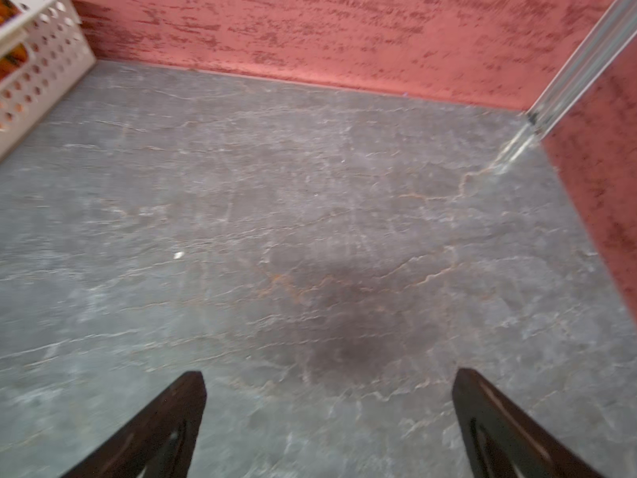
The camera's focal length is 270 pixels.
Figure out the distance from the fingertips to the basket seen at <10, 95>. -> 418 millimetres
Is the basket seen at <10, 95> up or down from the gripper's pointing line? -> up
